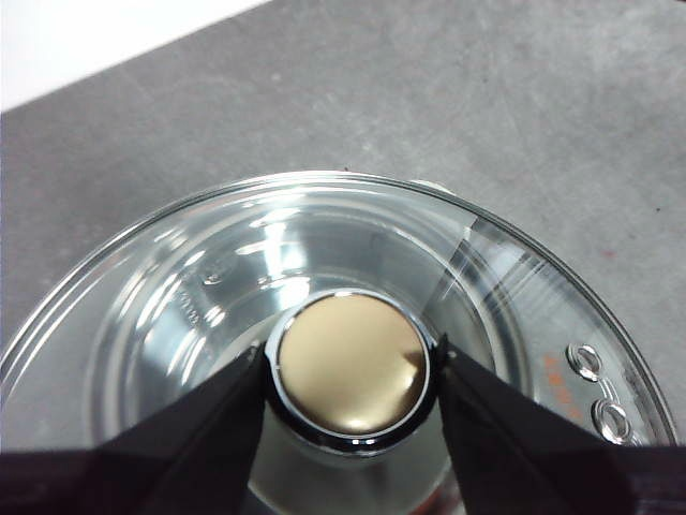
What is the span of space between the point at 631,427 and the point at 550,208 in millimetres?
372

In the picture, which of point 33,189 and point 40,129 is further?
point 40,129

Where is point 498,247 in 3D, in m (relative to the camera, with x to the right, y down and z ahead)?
(0.062, -0.005, 0.205)

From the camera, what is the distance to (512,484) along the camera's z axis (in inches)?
3.19

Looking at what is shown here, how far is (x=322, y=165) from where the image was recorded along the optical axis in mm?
512

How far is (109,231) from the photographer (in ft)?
1.536

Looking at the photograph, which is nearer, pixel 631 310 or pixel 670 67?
pixel 631 310

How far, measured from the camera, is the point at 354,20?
0.640 metres

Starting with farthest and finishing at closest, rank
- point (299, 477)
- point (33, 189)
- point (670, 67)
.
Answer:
point (670, 67), point (33, 189), point (299, 477)

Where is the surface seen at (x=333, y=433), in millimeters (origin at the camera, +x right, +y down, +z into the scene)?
(-4, 38, 105)

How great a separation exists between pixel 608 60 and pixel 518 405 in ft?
2.251

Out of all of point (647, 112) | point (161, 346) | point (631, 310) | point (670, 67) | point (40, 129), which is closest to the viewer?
point (161, 346)

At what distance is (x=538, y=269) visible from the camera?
0.661ft

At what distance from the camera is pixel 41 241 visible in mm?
461

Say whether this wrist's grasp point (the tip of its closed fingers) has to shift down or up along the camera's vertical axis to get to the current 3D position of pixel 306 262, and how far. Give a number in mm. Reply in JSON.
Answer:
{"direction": "up", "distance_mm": 25}

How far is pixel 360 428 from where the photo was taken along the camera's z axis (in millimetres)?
106

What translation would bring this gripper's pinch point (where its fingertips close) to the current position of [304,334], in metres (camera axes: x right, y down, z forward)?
(-0.011, -0.008, -0.014)

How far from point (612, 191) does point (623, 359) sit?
0.403 metres

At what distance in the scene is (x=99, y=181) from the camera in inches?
19.43

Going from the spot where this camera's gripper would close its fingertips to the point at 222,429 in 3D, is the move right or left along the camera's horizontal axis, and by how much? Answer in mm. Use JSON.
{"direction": "left", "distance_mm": 24}

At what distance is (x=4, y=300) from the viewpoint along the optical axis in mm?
430

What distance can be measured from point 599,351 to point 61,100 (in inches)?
23.00

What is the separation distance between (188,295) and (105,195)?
34.6 centimetres

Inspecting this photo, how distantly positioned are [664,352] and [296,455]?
1.393 feet

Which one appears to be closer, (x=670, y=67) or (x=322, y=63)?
(x=322, y=63)

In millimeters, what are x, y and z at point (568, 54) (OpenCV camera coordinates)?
(284, -266, 639)

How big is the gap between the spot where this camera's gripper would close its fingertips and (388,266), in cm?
8.6
